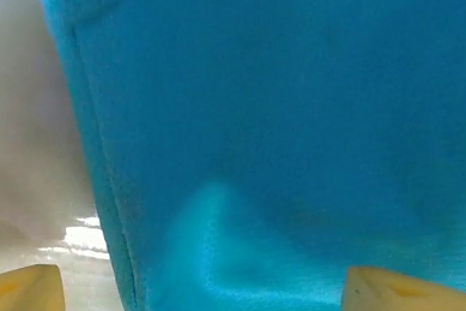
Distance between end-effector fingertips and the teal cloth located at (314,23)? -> About 2.2 inches from the teal cloth located at (314,23).
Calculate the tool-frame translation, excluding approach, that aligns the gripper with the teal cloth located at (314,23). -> Aligning the claw with the teal cloth located at (314,23) in the gripper's frame takes 1.0 inches right and 1.5 inches up.
